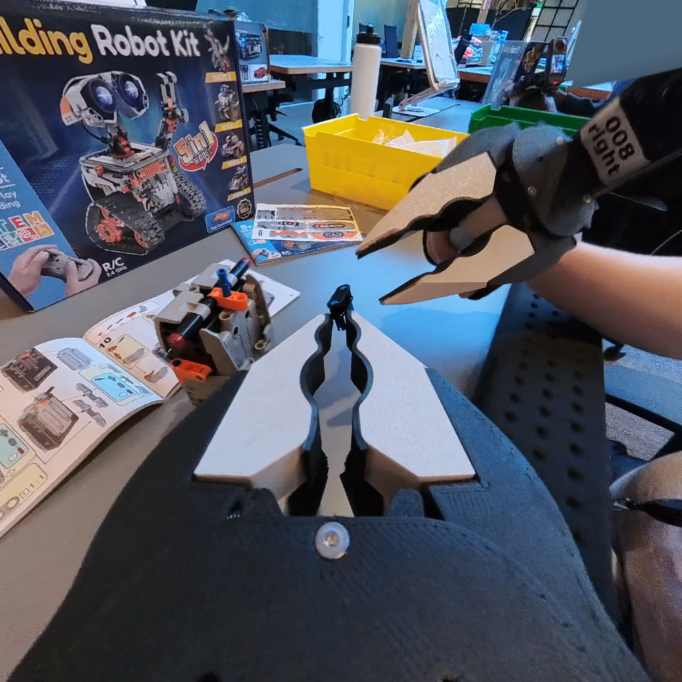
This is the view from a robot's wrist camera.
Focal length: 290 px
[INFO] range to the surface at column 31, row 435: 20.3 centimeters
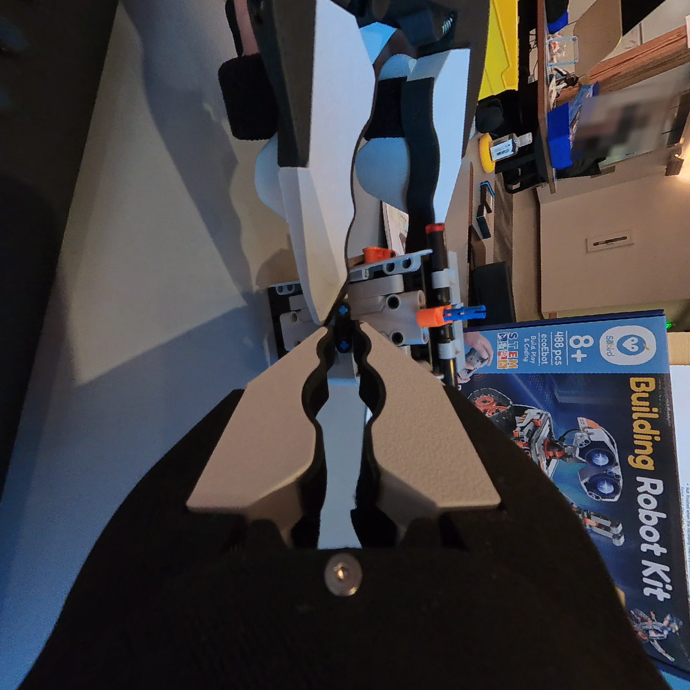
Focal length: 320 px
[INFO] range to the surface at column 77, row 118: 11.9 centimeters
